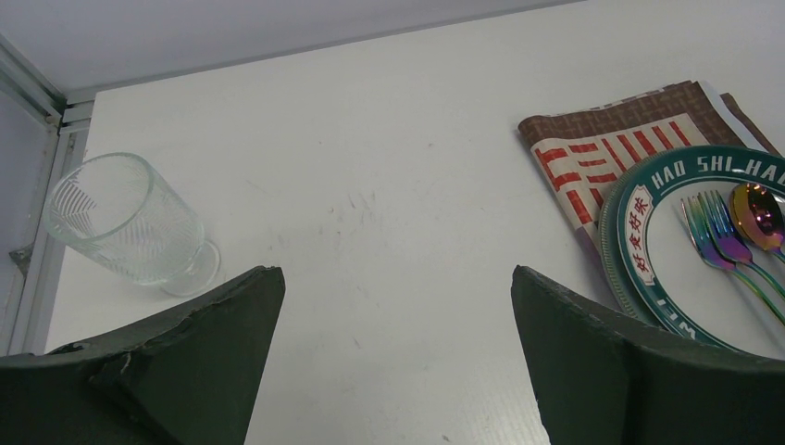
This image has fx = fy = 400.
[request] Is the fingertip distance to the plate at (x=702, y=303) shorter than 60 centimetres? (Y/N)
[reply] Y
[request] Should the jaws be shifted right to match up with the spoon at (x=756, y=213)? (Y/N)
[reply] Y
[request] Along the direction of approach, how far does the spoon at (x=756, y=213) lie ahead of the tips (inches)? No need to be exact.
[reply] The spoon at (x=756, y=213) is 5 inches ahead.
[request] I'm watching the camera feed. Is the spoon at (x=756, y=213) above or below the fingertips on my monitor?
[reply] In the picture, the spoon at (x=756, y=213) is above the fingertips.
